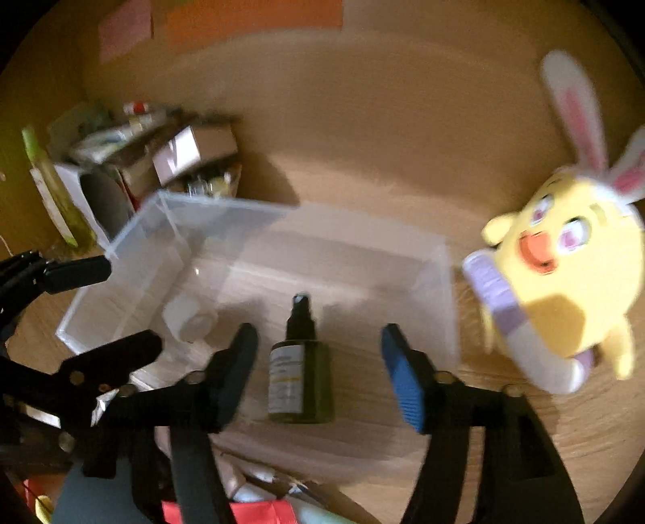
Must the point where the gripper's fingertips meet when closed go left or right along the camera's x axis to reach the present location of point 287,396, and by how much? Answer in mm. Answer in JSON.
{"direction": "left", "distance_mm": 19}

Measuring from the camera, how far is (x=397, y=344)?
10.0cm

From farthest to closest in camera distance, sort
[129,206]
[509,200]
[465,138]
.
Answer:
[129,206] → [509,200] → [465,138]

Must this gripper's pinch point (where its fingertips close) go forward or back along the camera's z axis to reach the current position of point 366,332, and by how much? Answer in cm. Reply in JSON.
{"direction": "forward", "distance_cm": 7.1}

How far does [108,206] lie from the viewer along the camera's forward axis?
0.20m

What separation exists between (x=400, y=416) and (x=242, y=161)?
12.18 inches

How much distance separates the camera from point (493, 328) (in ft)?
0.55

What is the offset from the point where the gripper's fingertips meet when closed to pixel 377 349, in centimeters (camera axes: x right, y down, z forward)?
(4.7, 3.0, 6.1)

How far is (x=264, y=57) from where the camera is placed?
17.2 centimetres

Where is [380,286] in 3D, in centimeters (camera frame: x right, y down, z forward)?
(5.6, 1.7, 22.1)

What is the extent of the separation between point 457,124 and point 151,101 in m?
0.37

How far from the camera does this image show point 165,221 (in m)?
0.21

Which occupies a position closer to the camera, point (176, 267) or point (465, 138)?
point (465, 138)

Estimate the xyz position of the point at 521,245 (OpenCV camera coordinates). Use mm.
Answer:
(159, -17, 147)

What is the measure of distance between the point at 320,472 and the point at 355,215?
0.18 m

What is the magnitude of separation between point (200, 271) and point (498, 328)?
0.872 ft

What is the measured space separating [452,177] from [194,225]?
25.8 cm

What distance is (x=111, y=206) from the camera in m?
0.20

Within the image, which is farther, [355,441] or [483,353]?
[483,353]

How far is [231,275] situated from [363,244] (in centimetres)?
12.9

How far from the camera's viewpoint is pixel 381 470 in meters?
0.13

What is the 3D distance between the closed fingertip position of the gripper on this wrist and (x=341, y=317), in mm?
82

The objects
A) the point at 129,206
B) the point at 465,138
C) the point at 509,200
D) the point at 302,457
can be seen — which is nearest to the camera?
the point at 302,457

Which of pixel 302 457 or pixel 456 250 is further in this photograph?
pixel 456 250

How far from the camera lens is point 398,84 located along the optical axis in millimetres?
165

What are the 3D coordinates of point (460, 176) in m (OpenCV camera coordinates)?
(0.143, -0.092, 0.209)

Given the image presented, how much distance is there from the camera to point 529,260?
0.13 meters
